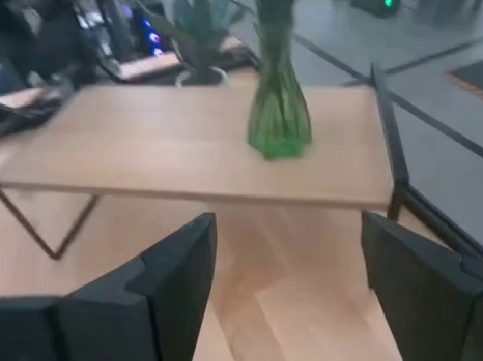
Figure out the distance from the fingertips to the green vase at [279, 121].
Approximately 22.4 cm.
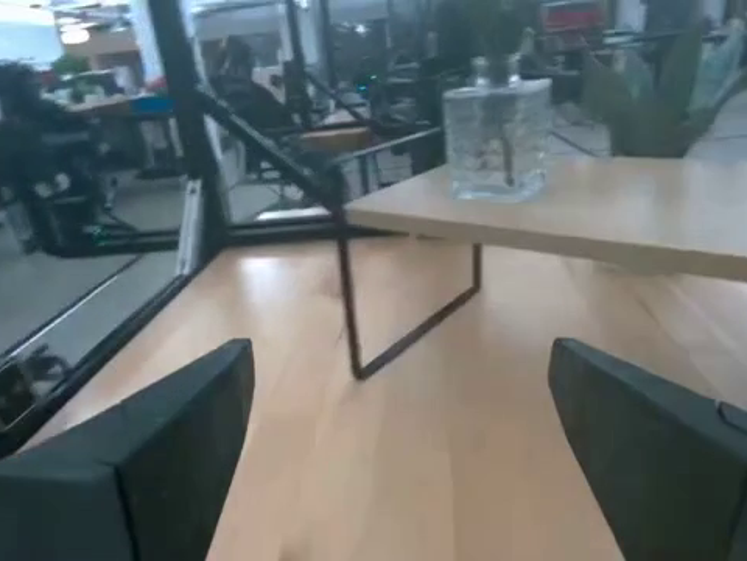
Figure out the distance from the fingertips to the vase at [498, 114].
Approximately 25.0 cm.
